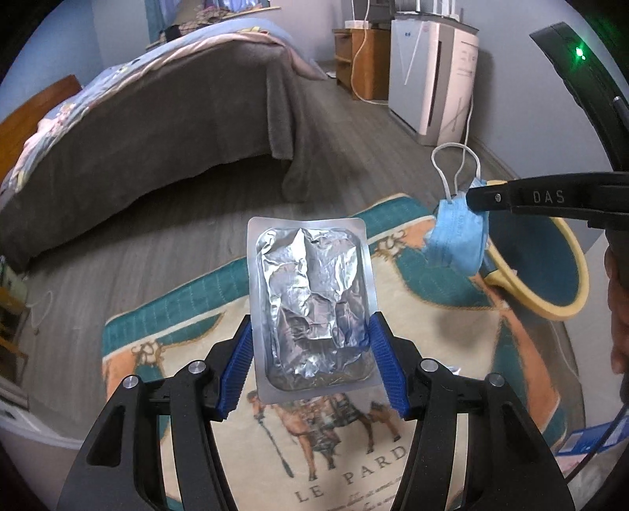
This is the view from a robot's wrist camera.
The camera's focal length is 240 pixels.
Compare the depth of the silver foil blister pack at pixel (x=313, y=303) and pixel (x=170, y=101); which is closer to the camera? the silver foil blister pack at pixel (x=313, y=303)
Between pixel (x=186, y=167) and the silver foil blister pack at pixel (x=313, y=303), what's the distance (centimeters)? roughly 67.4 centimeters
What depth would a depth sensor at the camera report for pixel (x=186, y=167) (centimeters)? roughly 59.5 centimeters
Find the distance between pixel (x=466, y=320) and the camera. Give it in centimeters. roughly 22.5 centimeters
